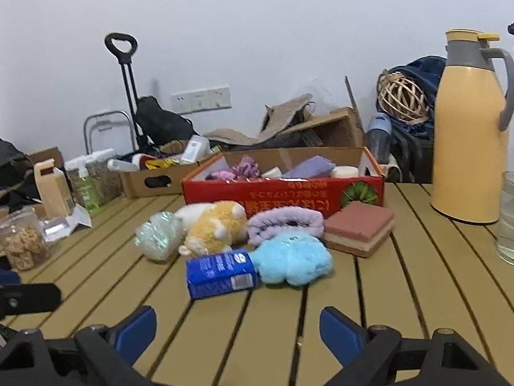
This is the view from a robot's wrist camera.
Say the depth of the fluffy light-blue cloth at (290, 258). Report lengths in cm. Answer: 32.6 centimeters.
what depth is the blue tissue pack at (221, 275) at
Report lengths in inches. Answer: Somewhere near 12.6 inches.
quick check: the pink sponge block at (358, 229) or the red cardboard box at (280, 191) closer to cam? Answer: The pink sponge block is closest.
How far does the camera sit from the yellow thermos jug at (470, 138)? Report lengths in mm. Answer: Roughly 344 millimeters from the viewpoint.
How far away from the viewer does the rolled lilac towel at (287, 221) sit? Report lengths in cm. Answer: Maybe 38.5 centimeters.
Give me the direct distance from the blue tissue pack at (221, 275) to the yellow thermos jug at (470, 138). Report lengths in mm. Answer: About 407 millimeters apart.
